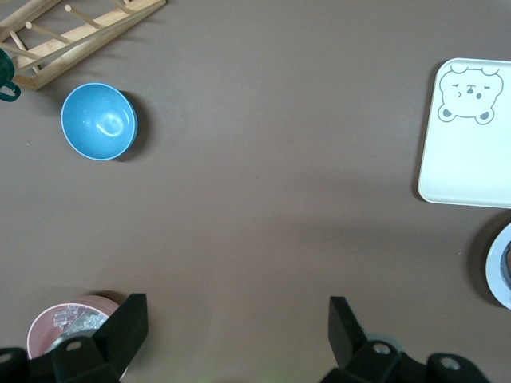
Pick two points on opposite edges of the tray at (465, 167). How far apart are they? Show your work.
True size ≈ 26.9 cm
Edges: (463, 204), (474, 59)
Apparent size = √((474 − 463)² + (204 − 59)²) = 145 px
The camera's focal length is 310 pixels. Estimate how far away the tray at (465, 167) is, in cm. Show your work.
Depth = focal length × true size / apparent size = 310 × 26.9 / 145 = 57.5 cm
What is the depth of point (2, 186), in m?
0.625
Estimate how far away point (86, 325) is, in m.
0.620
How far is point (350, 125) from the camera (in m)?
0.585
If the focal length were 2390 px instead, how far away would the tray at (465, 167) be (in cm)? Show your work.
Depth = focal length × true size / apparent size = 2390 × 26.9 / 145 = 443.4 cm
